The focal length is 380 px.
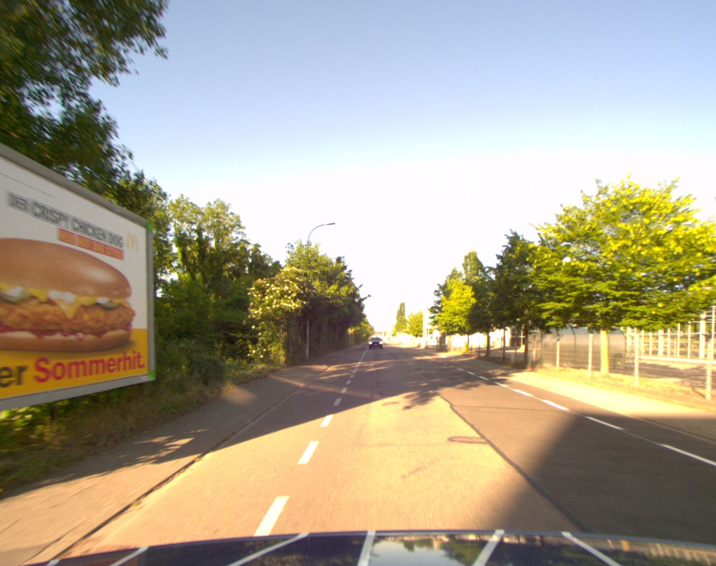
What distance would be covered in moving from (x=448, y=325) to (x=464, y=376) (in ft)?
67.0

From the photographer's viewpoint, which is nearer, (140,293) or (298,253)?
(140,293)

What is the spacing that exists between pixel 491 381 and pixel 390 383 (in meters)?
4.22

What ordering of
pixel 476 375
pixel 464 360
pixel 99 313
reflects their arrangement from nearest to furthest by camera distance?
pixel 99 313 < pixel 476 375 < pixel 464 360

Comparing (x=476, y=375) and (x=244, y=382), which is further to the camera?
(x=476, y=375)

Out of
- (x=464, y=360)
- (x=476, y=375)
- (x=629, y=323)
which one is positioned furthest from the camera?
(x=464, y=360)

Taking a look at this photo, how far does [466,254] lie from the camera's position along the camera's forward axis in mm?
48189

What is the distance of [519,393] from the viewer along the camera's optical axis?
1110cm

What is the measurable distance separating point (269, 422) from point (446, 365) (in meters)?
15.9

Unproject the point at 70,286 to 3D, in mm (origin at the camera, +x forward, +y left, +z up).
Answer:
(5233, 3783, -78)

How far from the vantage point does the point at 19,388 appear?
170 inches

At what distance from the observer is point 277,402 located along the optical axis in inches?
379

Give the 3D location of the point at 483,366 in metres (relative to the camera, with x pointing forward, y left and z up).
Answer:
(21.61, -7.48, -4.92)

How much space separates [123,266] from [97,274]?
61 centimetres

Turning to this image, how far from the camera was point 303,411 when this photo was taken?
28.1 ft

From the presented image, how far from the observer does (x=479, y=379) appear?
1444 cm

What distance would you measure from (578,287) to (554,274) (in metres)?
1.42

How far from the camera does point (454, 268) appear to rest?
58.6m

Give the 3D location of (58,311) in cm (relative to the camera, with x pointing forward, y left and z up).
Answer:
(499, 381, -39)

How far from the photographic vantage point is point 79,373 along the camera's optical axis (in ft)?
17.1

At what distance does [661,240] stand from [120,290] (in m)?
14.6

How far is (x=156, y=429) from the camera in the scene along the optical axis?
21.3ft

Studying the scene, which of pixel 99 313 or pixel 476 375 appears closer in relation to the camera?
pixel 99 313
